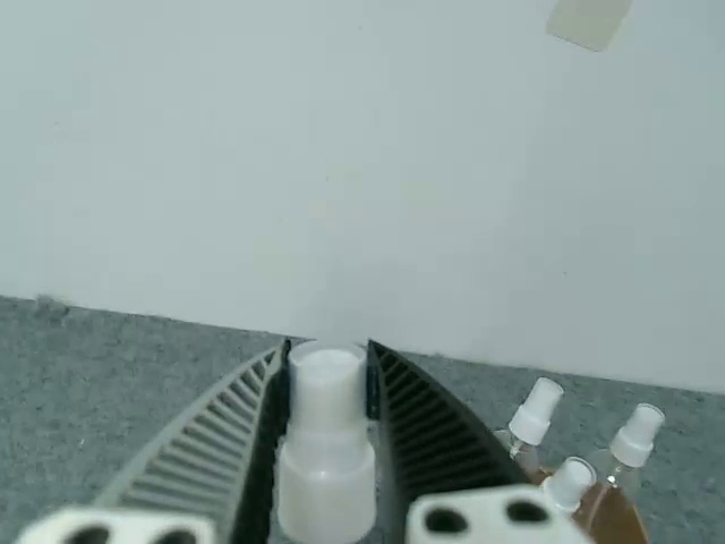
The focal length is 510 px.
Say the depth of the surface at (412, 309).
Answer:
It's roughly 24.7 inches from the lens.
More than 30 inches between the camera and the surface at (133, 286)? (yes/no)
Answer:
No.
Okay, the surface at (438, 315) versus the surface at (65, 39): which one's closer to the camera?
Answer:
The surface at (65, 39), it seems.
